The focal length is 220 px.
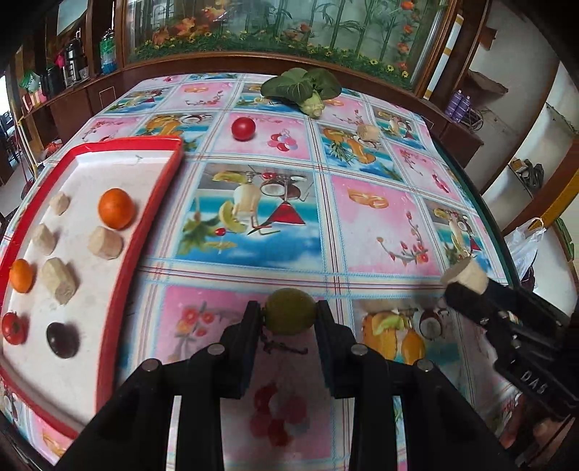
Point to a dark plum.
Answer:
(63, 339)

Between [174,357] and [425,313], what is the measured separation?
20.9 cm

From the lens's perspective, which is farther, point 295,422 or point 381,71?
point 381,71

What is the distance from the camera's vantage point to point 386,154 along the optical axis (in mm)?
314

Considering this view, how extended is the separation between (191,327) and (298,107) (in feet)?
1.298

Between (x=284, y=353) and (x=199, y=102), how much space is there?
41.4 cm

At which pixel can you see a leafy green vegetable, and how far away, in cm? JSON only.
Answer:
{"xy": [301, 88], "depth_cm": 30.0}

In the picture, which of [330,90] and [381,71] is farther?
[381,71]

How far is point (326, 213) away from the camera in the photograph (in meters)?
0.212

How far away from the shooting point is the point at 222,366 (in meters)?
0.068

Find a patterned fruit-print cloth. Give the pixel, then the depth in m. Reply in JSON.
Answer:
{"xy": [380, 203], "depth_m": 0.237}

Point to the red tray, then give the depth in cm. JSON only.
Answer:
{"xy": [159, 188], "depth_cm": 15.8}

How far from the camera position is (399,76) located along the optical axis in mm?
868

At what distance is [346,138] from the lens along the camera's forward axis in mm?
313

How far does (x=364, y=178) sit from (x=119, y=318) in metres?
0.287

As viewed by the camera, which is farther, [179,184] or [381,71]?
[381,71]

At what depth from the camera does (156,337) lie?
0.125m

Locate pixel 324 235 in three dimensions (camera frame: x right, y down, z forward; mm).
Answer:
(34, -12, 197)

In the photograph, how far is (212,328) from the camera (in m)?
0.138

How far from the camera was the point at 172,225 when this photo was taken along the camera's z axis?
17.5cm

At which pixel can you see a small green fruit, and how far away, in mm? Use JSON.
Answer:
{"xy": [290, 311], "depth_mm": 102}

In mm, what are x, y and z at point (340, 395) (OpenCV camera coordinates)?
(18, 49, 61)

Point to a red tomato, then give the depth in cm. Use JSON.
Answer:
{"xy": [242, 128], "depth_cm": 24.1}
